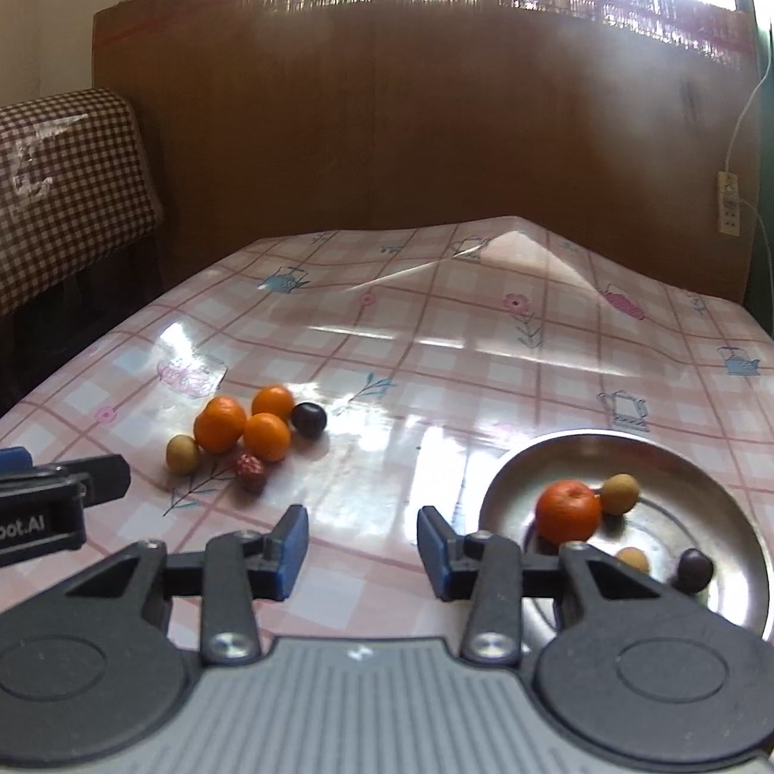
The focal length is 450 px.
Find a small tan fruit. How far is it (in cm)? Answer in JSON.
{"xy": [620, 493], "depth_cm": 22.4}
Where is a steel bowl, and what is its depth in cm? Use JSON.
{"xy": [682, 509], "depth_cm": 22.8}
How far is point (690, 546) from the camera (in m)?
0.208
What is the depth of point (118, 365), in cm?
33.5
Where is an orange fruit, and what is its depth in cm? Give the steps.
Location: (265, 431)
Edges: (244, 425), (289, 447)
Apparent size = sqrt((289 - 244)^2 + (447 - 425)^2) = 50 px
True size ≈ 3.1 cm
Distance = focal length * true size / apparent size = 450 * 3.1 / 50 = 27.9 cm
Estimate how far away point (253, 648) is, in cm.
5.7
